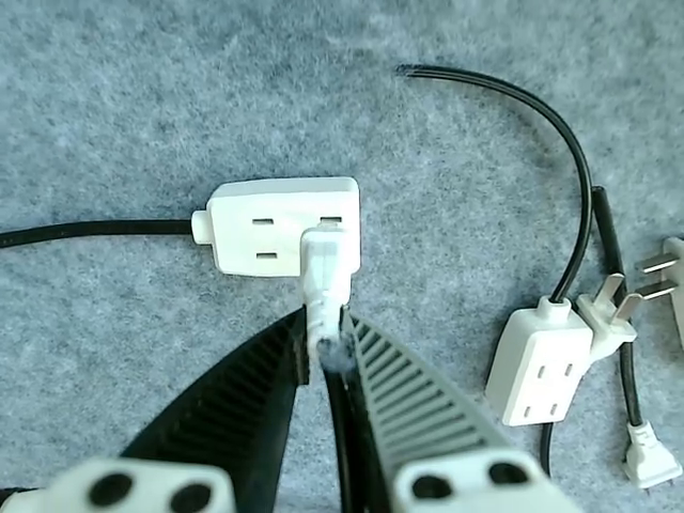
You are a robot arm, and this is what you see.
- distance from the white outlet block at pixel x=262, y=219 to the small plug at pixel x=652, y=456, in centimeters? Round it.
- 22 cm
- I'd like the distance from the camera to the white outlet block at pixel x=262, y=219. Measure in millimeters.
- 155 mm
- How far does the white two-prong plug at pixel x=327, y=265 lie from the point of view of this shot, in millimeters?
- 131 mm
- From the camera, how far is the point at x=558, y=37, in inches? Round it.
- 6 in
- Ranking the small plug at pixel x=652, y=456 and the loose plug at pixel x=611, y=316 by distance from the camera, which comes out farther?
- the small plug
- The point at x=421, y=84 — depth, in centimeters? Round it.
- 16 cm
